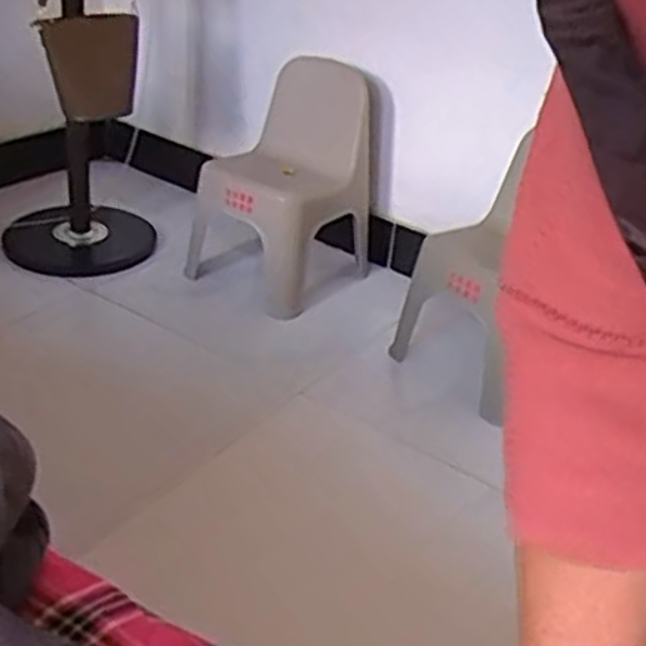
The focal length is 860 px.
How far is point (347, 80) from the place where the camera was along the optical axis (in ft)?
6.202

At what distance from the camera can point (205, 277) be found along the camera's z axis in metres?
1.991

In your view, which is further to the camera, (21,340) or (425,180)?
(425,180)

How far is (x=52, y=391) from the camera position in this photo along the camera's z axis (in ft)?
5.122

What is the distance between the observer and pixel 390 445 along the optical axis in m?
1.683

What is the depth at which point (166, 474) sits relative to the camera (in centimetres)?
144.5

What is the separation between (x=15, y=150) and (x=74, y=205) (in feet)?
0.841

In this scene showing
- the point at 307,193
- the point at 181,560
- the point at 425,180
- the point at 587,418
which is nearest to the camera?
the point at 587,418

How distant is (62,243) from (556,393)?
5.939ft

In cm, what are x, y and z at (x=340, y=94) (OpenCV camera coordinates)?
(3.8, -51.2, 189.6)

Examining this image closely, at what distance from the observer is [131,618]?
620mm

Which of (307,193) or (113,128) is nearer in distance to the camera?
(307,193)

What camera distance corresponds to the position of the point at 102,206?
2.105 m

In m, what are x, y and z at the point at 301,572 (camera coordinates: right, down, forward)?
(-0.037, 0.440, 1.545)

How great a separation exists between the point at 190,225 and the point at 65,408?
0.685 metres

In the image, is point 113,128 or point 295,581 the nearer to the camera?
point 295,581

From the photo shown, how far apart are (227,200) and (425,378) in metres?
0.566

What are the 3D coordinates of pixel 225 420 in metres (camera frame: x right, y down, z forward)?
(-0.174, 0.174, 1.569)

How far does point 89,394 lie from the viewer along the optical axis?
157.3 centimetres

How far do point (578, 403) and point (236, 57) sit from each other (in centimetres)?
200.3

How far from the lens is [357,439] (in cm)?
165.9

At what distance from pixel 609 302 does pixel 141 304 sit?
1.632m

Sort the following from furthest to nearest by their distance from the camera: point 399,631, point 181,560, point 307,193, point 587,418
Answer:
point 307,193 → point 399,631 → point 181,560 → point 587,418
